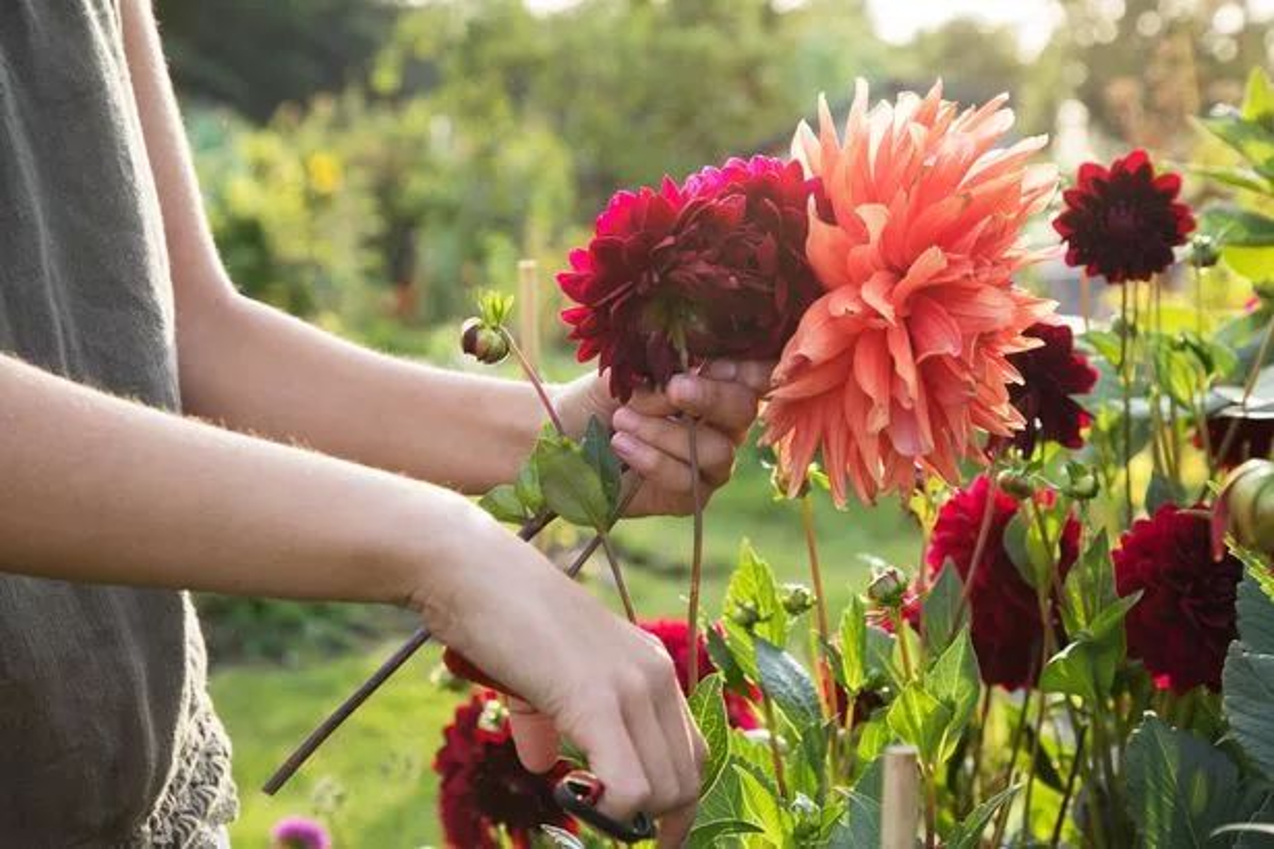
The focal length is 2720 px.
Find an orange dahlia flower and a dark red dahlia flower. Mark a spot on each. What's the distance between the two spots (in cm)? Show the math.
Orange dahlia flower: pixel (908, 293), depth ≈ 144.3 cm
Dark red dahlia flower: pixel (692, 272), depth ≈ 144.3 cm
Gap across the image ≈ 11.5 cm
Depth gap = 144.3 - 144.3 = 0.0 cm
Distance = √(gap across the image² + depth gap²) = √(11.5² + 0.0²) = 11.5 cm
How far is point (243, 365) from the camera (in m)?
1.901
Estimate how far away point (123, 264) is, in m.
1.742
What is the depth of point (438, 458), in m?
1.826
